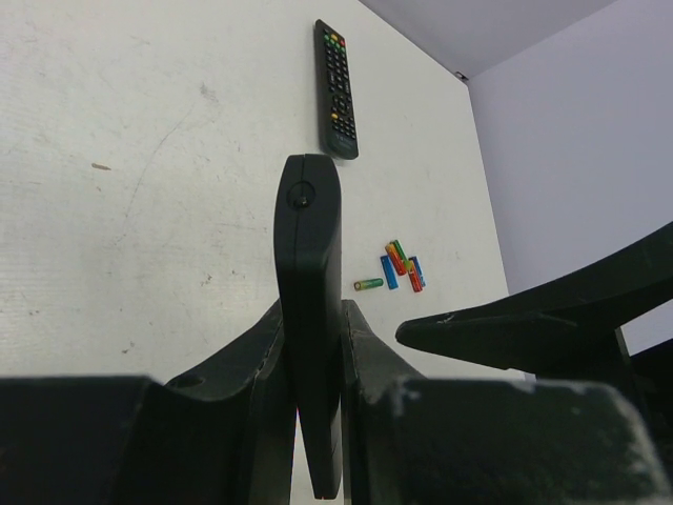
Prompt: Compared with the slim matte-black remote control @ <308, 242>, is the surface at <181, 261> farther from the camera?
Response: yes

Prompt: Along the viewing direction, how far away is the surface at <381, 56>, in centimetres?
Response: 62.6 cm

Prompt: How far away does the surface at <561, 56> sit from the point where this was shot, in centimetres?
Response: 77.0 cm

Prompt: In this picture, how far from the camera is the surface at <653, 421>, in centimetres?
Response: 15.5 cm

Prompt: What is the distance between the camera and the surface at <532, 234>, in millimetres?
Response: 782 mm

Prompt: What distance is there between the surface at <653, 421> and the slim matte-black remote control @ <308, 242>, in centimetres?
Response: 16.0 cm

